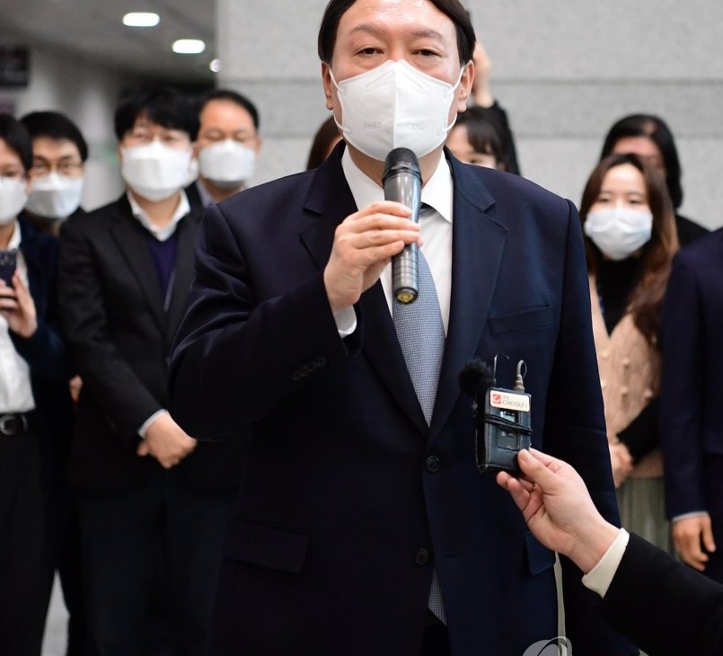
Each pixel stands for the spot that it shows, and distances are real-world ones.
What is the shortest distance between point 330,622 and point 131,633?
209 centimetres

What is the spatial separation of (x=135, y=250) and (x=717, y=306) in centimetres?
166

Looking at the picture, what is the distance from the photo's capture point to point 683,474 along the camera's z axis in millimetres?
3485

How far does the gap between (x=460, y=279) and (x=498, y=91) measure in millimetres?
3612

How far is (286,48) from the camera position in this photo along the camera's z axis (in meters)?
5.39

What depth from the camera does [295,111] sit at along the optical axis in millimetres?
5393

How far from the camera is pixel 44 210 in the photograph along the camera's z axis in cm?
457

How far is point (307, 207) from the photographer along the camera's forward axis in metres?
1.97

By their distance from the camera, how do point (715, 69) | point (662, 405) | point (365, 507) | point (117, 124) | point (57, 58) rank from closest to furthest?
point (365, 507) < point (662, 405) < point (117, 124) < point (715, 69) < point (57, 58)

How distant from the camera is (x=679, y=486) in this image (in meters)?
3.49

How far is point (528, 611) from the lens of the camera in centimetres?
197

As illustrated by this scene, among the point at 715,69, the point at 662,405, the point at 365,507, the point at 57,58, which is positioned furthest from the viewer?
the point at 57,58

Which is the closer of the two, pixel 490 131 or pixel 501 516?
pixel 501 516

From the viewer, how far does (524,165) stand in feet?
17.7

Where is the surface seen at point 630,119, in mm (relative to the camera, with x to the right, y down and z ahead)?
(918, -711, 4510)

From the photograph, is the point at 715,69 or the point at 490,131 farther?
the point at 715,69

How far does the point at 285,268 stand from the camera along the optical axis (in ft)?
6.30

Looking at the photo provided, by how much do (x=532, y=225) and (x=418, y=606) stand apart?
600 millimetres

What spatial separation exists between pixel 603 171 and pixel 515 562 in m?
2.16

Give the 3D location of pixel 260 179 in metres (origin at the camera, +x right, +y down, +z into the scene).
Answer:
(-0.41, -0.61, 5.44)

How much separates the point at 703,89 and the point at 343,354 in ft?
13.1

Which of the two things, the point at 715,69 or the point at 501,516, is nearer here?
the point at 501,516

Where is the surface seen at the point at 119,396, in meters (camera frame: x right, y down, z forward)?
(-0.67, 0.19, 3.71)
